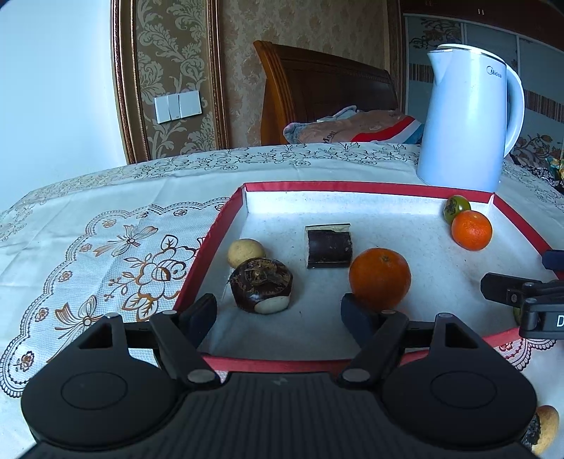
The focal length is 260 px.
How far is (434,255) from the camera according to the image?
0.688ft

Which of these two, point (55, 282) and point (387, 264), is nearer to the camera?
point (387, 264)

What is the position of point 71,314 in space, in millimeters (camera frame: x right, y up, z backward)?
(-173, -66, -162)

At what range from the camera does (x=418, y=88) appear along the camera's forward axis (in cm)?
276.9

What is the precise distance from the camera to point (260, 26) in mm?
928

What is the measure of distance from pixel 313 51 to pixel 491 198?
4.371 ft

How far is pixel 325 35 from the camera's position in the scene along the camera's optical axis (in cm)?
127.5

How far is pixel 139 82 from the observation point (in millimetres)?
630

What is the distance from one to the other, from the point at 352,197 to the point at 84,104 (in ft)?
2.620

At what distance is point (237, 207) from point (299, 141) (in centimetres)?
85.9

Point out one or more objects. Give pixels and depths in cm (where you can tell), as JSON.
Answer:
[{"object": "wooden headboard", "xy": [324, 95], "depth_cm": 124.3}, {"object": "dark brown water chestnut", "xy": [261, 284]}, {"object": "red-rimmed tray", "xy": [219, 230], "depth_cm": 21.0}, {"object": "green tomato", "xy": [457, 208], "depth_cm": 23.1}, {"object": "orange", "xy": [380, 278], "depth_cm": 15.3}, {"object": "tangerine", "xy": [471, 230], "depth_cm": 19.9}]

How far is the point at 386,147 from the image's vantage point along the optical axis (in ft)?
1.738

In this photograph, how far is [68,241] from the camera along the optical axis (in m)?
0.253

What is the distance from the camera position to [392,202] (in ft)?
0.871

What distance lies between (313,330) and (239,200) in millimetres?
149

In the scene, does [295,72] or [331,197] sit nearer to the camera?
[331,197]

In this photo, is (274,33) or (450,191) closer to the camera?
(450,191)

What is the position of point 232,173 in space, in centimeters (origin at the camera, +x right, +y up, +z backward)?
(-7.1, 9.3, -39.2)
